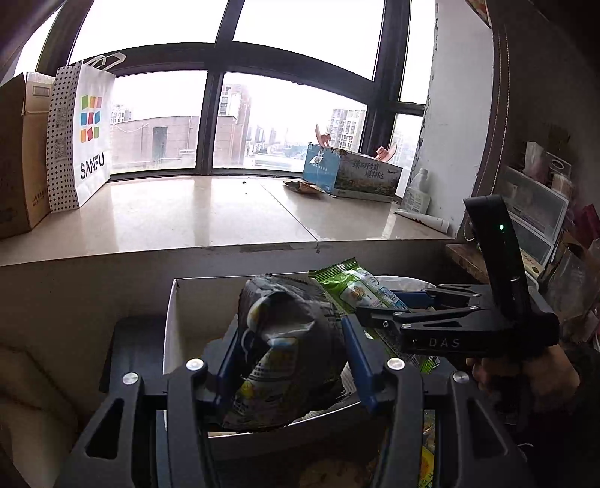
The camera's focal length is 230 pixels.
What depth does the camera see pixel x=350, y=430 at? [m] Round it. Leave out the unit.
0.24
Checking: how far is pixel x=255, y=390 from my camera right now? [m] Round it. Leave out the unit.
0.08
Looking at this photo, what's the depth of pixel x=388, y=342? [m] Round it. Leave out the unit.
0.17
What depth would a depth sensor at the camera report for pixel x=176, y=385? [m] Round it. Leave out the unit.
0.06
